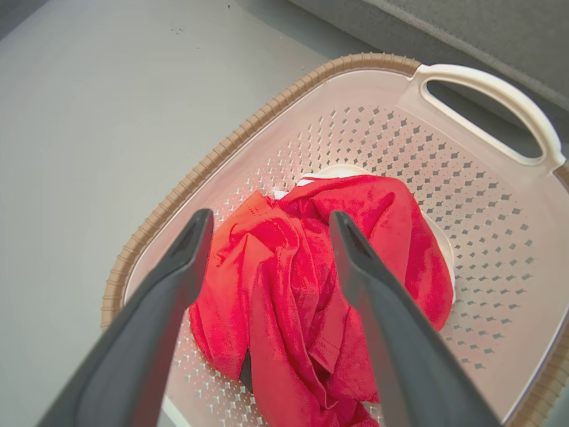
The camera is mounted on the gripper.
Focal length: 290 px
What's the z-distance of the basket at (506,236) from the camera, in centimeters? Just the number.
25.3

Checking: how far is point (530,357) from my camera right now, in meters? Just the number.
0.181

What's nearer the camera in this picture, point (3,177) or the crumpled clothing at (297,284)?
crumpled clothing at (297,284)

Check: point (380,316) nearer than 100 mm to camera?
yes

